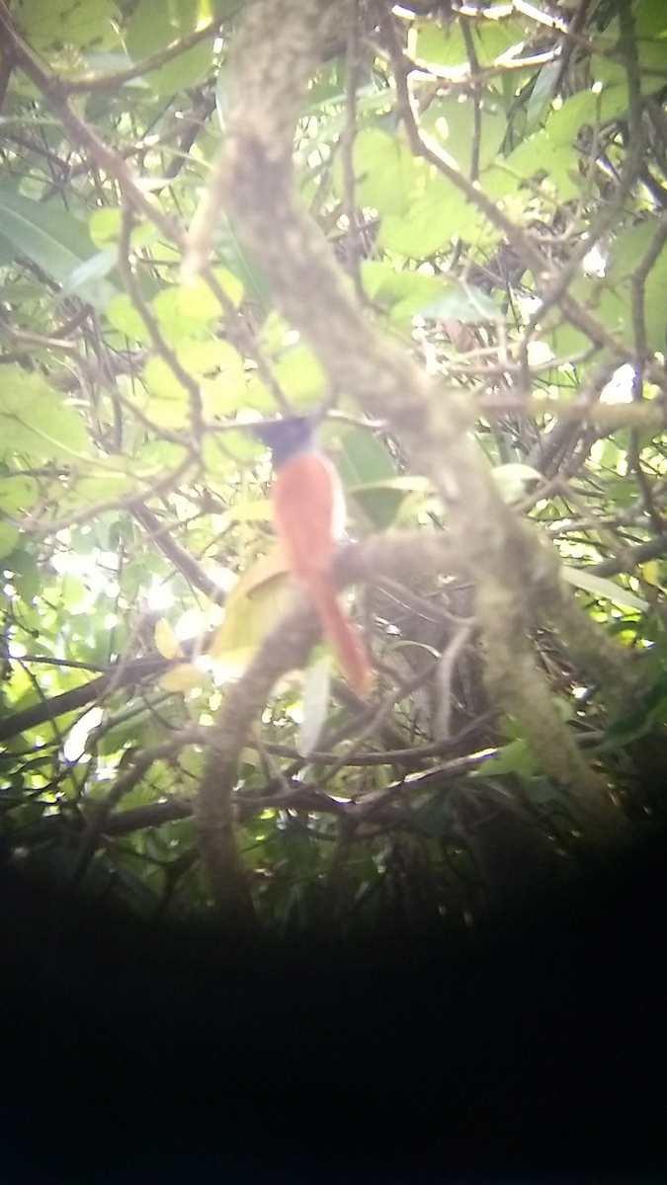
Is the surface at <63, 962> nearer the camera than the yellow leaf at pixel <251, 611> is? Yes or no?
no
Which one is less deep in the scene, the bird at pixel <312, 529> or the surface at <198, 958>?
The bird at pixel <312, 529> is nearer.
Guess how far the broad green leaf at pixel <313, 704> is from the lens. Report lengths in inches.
The depth is 30.8 in.
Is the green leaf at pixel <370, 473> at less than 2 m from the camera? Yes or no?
yes
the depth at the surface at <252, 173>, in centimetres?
61.9 cm, roughly.
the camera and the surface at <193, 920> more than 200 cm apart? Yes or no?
no
